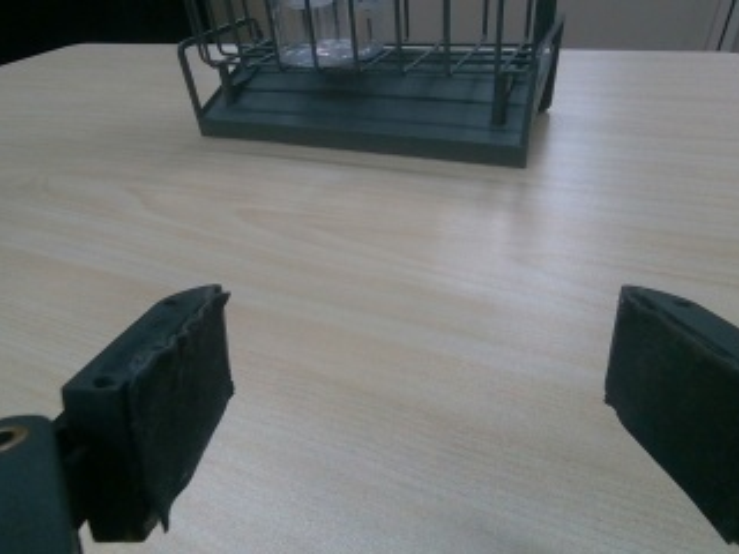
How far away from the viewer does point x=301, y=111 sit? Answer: 33 cm
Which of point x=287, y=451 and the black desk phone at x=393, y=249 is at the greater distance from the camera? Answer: black desk phone not found
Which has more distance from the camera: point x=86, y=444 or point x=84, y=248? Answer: point x=84, y=248
